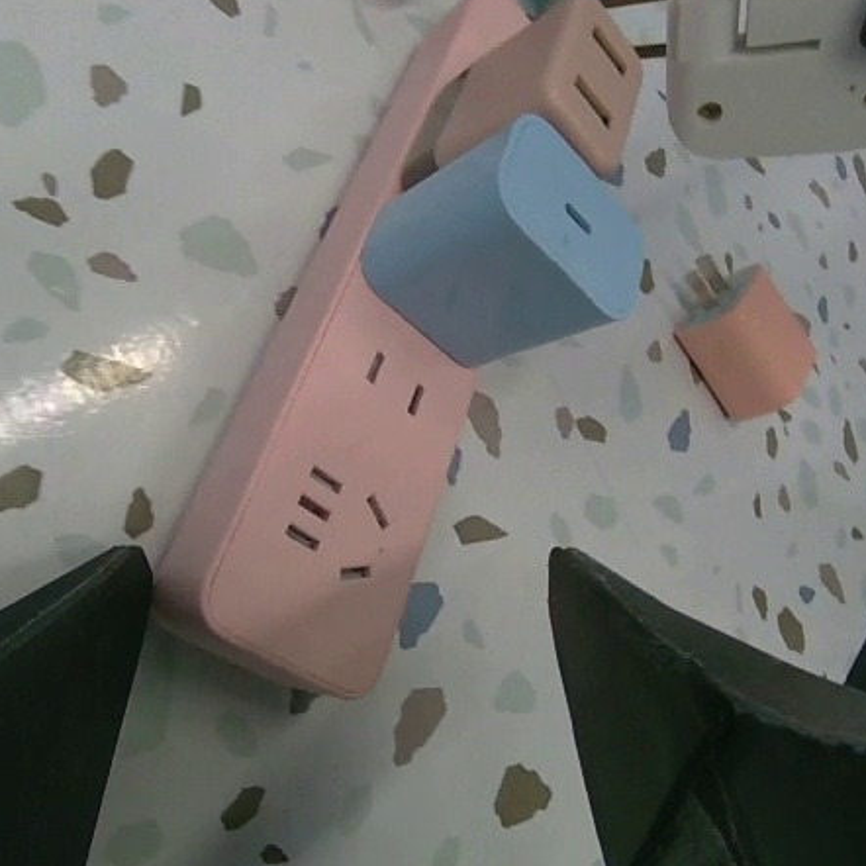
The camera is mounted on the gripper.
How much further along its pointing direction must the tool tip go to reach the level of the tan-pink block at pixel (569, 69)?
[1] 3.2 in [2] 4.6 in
[1]

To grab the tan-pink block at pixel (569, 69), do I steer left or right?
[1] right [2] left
[1]

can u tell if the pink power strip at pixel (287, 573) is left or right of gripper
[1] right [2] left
[2]

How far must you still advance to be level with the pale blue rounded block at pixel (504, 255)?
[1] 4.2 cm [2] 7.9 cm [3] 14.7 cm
[1]

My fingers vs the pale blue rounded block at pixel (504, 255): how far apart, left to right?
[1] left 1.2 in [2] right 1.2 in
[2]

